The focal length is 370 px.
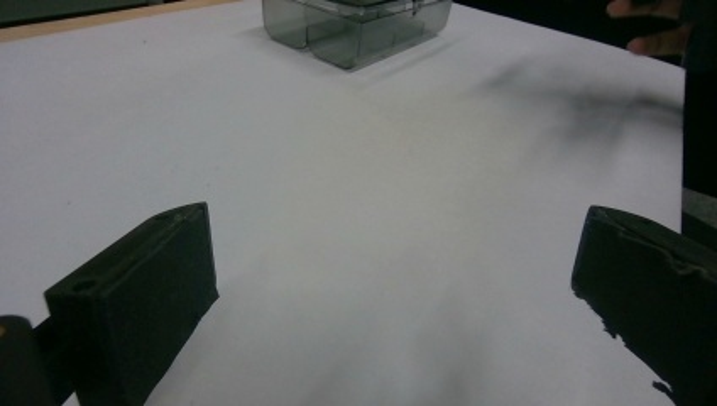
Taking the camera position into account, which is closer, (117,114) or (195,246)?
(195,246)

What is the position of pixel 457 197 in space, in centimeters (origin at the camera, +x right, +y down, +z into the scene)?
(6.0, -0.4, 22.3)

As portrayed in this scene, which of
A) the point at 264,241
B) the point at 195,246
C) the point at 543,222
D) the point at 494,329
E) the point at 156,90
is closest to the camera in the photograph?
the point at 195,246

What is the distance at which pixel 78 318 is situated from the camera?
56mm

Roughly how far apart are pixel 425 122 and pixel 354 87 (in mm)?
77

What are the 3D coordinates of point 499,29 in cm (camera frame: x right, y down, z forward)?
(19.6, -24.2, 50.7)

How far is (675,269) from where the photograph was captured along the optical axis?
0.210 ft

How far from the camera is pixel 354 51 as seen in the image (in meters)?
0.33

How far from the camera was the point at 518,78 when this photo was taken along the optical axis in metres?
0.38

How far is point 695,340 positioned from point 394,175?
18.1 centimetres

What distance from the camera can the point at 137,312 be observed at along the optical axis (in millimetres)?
64

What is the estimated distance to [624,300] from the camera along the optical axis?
74mm

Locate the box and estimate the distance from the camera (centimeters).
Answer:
(354, 26), 31.7 centimeters

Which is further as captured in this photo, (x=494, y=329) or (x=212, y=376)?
(x=494, y=329)

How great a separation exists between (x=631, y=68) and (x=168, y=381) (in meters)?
0.55

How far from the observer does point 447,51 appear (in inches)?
16.37

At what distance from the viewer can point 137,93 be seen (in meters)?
0.27

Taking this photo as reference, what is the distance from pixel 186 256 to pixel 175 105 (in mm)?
230
